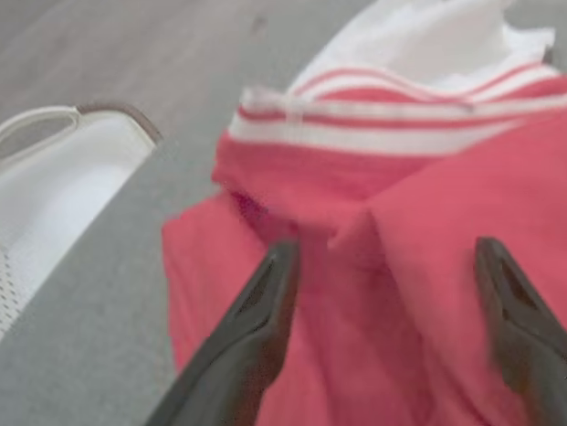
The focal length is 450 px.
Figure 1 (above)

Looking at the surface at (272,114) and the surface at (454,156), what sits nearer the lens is the surface at (454,156).
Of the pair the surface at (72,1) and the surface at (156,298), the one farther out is the surface at (72,1).
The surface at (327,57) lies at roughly 181 mm from the camera.
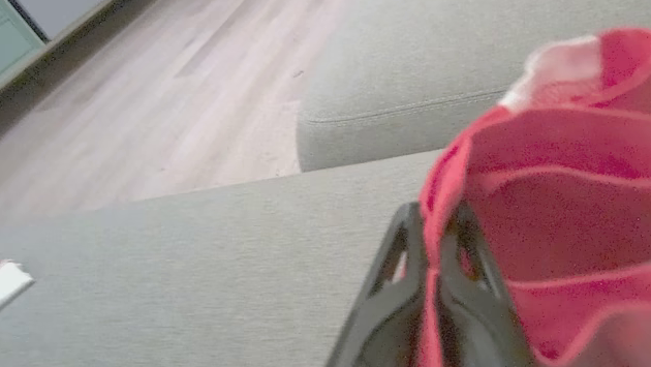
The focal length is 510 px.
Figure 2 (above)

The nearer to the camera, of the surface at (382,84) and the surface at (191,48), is the surface at (382,84).
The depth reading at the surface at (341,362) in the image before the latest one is 126 mm.
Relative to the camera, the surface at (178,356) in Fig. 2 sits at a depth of 337 mm.
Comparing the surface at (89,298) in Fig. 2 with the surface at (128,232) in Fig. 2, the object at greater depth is the surface at (128,232) in Fig. 2.
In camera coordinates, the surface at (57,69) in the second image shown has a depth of 2690 mm.
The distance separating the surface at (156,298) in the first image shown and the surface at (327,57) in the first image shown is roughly 118 mm.
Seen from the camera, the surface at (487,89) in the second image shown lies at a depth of 489 mm.
